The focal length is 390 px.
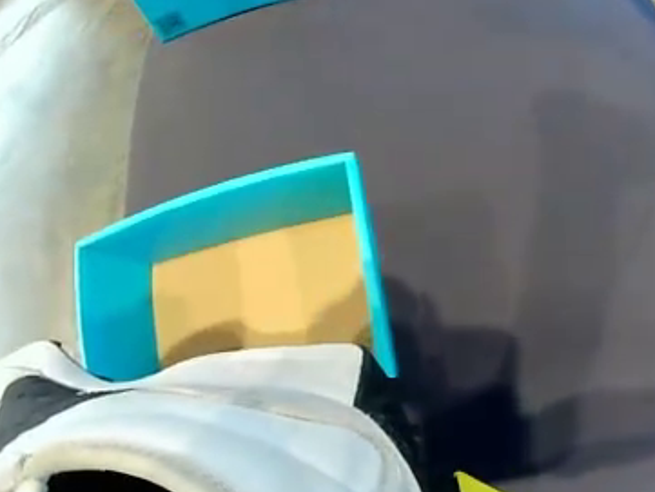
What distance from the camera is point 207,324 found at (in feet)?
1.44

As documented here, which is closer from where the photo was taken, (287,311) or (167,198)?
(287,311)

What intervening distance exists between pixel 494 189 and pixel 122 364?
471mm

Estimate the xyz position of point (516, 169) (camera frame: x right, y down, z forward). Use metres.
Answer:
(0.224, -0.103, 0.428)

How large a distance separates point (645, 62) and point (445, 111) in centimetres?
40.1

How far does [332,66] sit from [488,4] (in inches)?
10.89

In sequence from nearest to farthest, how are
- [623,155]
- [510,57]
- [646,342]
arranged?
[646,342], [623,155], [510,57]

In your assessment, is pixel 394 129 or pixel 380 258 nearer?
pixel 380 258

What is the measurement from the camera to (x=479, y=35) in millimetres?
484

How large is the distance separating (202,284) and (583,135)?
1.731ft

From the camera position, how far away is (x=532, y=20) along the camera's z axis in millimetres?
482

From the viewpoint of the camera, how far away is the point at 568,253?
394mm

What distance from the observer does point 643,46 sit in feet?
1.47

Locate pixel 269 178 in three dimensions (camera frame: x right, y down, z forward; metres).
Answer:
(-0.050, -0.057, 0.320)

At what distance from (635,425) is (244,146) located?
62.9 centimetres

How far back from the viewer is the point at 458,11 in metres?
0.50

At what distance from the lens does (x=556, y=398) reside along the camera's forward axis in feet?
1.18

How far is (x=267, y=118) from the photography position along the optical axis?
498mm

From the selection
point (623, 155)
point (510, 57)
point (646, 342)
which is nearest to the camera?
point (646, 342)

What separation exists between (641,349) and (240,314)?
1.641ft

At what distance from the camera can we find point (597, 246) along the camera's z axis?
38.9 cm

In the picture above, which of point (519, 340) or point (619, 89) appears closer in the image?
point (519, 340)

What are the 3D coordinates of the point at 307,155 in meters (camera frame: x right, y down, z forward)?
(-0.028, -0.113, 0.474)
